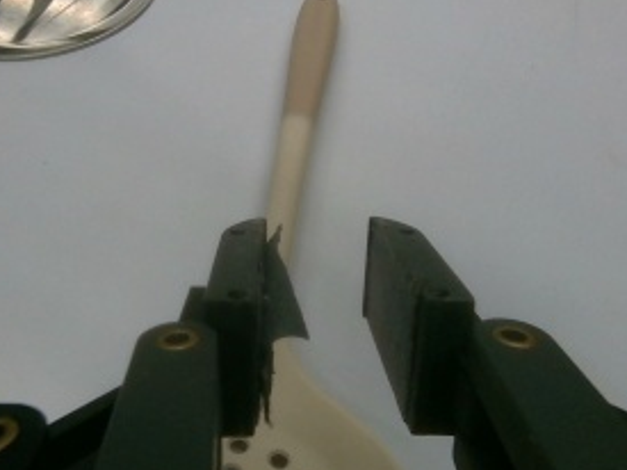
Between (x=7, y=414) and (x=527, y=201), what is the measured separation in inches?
9.04

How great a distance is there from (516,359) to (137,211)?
179 mm

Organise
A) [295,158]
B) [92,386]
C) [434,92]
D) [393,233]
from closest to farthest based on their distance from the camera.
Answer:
1. [393,233]
2. [92,386]
3. [295,158]
4. [434,92]

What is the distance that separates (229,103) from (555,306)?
177 millimetres

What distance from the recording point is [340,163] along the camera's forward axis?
9.42 inches

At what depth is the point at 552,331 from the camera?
20.3cm

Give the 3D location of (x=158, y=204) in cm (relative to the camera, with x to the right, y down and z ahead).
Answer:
(-6.9, -1.4, 21.4)

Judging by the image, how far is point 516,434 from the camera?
57mm

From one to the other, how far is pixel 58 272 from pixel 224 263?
13.3cm

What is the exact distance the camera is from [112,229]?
204 mm

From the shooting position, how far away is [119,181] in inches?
8.62

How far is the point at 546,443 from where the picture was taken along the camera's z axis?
0.172 feet

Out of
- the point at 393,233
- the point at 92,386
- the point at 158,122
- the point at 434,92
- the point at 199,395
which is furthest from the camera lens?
the point at 434,92

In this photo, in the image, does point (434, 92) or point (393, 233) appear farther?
point (434, 92)

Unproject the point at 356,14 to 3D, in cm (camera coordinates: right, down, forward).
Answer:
(2.7, -13.8, 31.0)

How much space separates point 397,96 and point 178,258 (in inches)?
5.87

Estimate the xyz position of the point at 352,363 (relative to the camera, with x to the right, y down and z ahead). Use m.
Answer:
(0.014, 0.047, 0.184)

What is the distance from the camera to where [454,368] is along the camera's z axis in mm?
76

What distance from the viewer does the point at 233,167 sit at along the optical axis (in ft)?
0.76

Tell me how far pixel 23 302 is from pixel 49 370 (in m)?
0.03

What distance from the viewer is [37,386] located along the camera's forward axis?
16.6 centimetres

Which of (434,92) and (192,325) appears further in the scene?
(434,92)

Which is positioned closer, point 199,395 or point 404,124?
point 199,395
